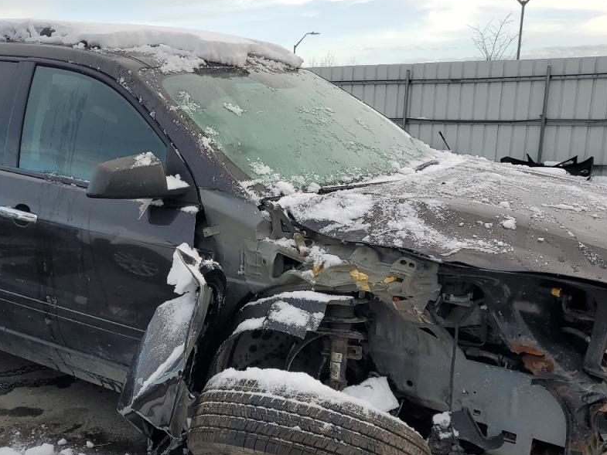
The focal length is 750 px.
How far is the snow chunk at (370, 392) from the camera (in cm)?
257.0
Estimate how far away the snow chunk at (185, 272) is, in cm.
273.8
